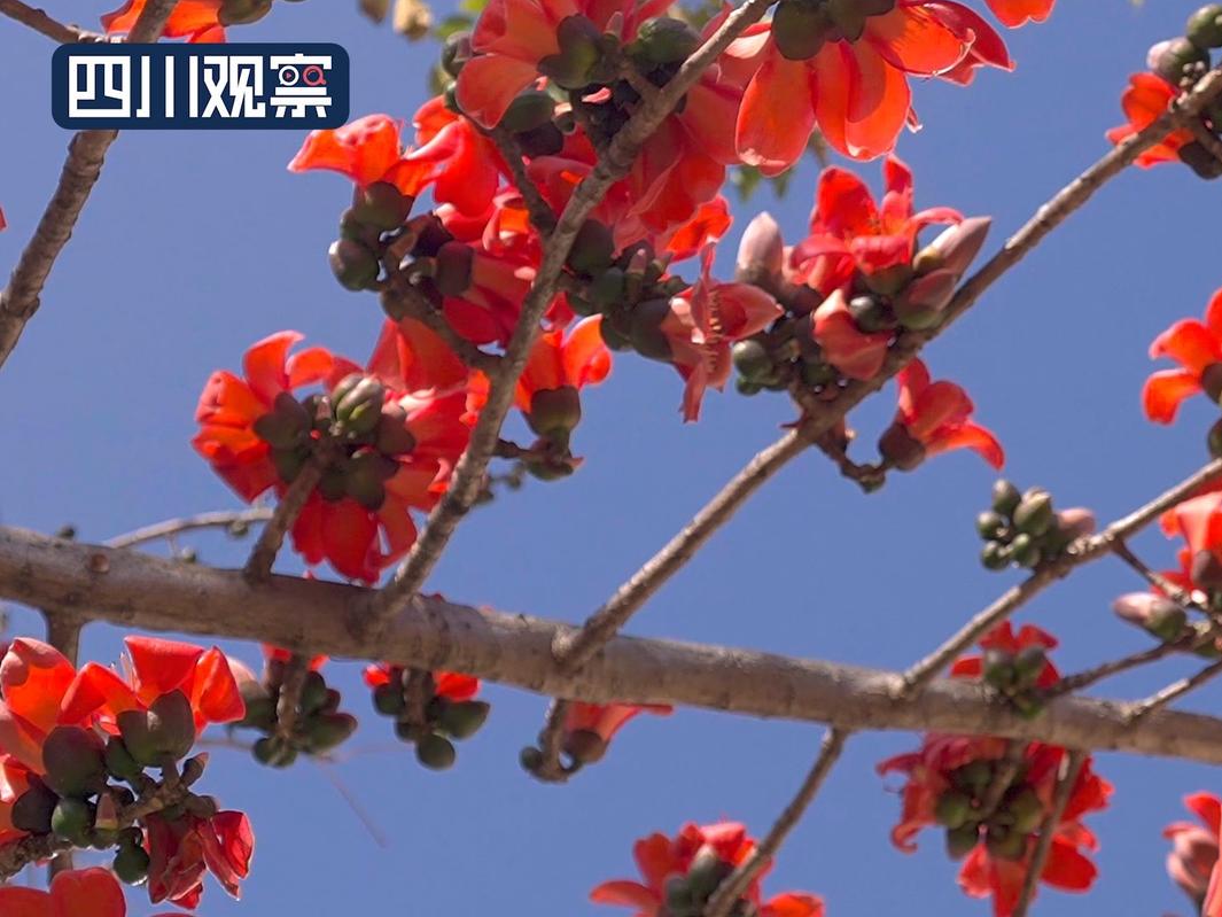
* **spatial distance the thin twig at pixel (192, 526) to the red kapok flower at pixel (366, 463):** 0.9 feet
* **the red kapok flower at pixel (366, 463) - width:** 0.4 feet
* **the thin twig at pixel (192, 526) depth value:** 4.8 feet
